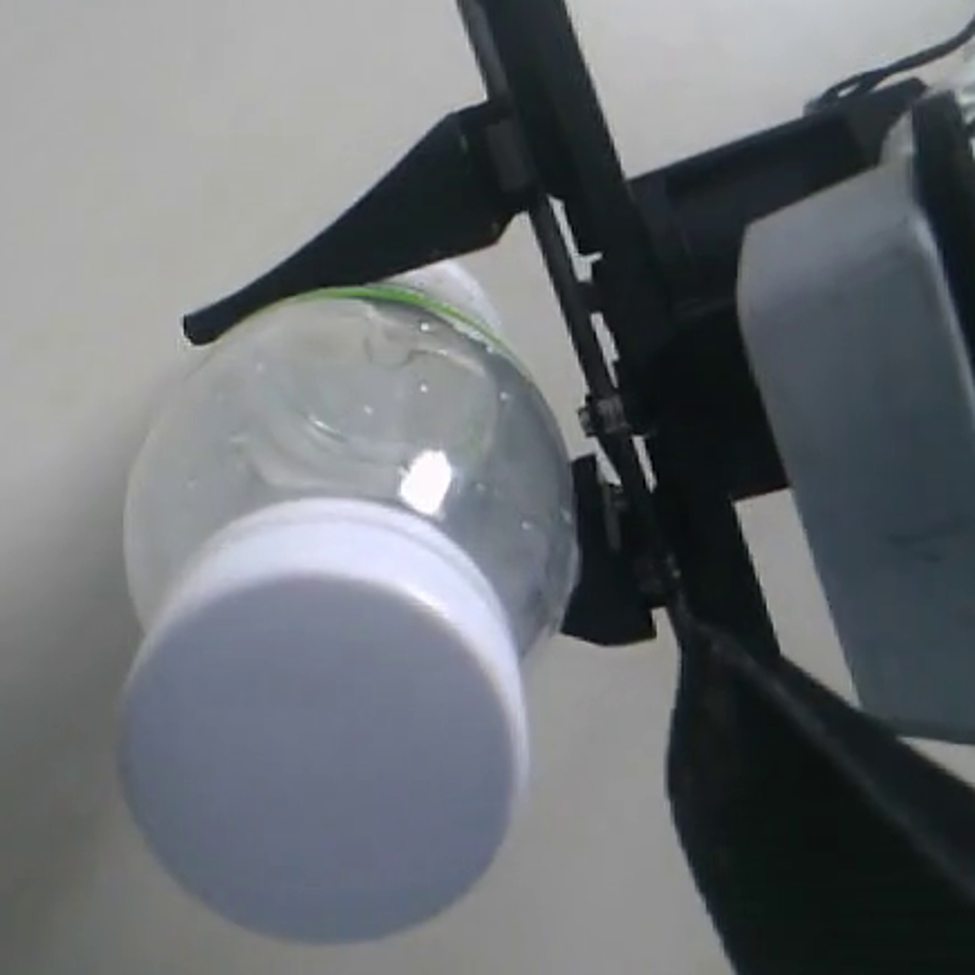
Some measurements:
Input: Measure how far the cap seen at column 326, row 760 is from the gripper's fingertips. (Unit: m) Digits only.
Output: 0.011
